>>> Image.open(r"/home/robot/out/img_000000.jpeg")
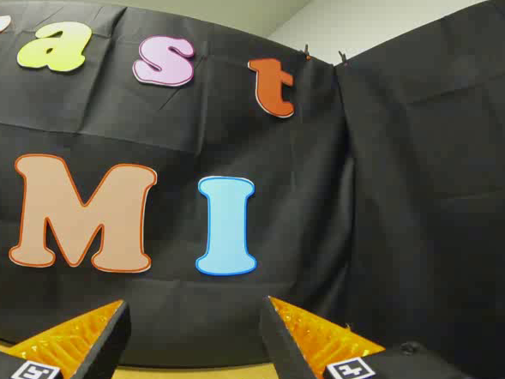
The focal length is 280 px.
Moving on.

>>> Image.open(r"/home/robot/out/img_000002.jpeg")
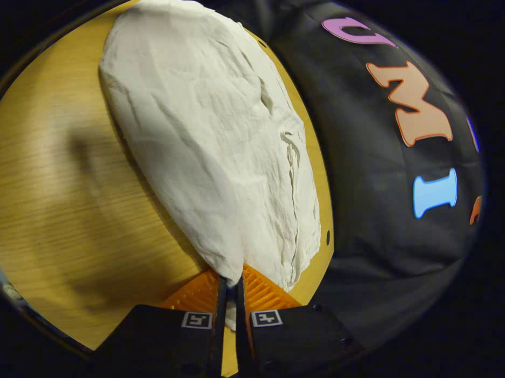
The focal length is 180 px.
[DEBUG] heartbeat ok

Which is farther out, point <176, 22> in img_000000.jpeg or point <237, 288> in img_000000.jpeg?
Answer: point <176, 22> in img_000000.jpeg
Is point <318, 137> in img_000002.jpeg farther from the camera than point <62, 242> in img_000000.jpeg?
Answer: yes
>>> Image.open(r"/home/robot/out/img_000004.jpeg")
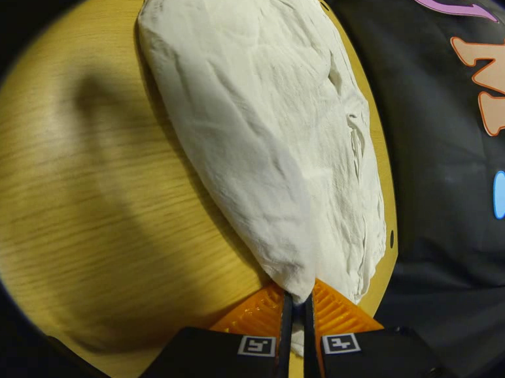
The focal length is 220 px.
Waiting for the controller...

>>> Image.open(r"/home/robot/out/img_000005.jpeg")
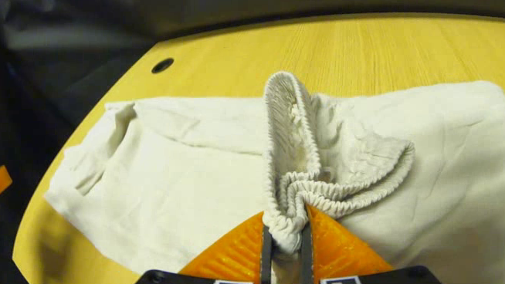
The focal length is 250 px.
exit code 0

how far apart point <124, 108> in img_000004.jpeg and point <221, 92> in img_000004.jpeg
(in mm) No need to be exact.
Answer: 46
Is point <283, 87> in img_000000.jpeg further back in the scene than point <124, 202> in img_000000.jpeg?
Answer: yes
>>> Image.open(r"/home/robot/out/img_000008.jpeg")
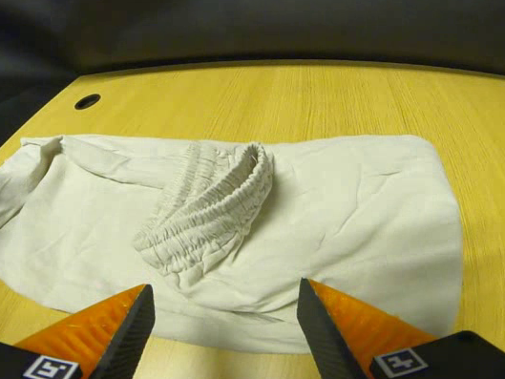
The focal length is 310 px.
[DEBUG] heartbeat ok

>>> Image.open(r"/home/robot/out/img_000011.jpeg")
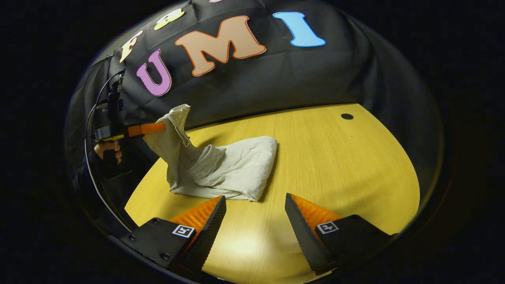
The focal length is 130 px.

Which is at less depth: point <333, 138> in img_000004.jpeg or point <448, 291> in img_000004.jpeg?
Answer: point <333, 138> in img_000004.jpeg
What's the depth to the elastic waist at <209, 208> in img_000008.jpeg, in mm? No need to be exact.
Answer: 211
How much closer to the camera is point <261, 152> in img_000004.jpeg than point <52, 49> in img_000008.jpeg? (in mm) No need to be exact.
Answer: 385
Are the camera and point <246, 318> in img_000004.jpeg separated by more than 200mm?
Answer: no
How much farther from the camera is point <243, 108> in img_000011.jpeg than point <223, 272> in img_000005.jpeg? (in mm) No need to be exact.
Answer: 575
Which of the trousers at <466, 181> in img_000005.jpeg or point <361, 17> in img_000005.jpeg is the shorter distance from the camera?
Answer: trousers at <466, 181> in img_000005.jpeg
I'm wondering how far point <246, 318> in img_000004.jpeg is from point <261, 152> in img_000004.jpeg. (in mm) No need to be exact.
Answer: 93
